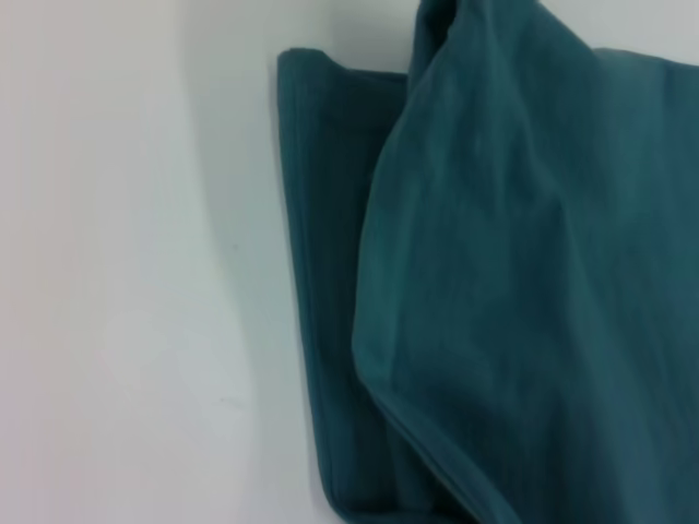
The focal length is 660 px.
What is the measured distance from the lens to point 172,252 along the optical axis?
0.657 ft

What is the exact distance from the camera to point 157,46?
0.720ft

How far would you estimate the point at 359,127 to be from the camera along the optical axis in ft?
0.766

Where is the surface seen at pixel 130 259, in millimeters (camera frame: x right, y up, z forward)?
(-62, 2, 195)

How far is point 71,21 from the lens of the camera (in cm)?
21.1

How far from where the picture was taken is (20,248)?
0.184 m

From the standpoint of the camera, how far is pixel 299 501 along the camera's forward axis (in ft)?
0.631

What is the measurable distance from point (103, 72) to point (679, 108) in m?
0.249

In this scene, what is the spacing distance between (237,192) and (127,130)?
0.038 m

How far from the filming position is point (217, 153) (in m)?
0.216

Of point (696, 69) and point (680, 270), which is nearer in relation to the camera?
point (680, 270)

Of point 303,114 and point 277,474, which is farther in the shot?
point 303,114

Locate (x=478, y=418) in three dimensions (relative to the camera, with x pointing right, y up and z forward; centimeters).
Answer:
(4.1, -4.6, 20.0)

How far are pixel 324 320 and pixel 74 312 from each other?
0.071 meters

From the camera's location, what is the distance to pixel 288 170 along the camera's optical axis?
0.217m

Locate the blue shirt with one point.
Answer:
(524, 284)

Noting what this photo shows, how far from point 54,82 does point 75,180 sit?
3.2cm

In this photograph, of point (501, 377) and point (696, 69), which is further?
point (696, 69)
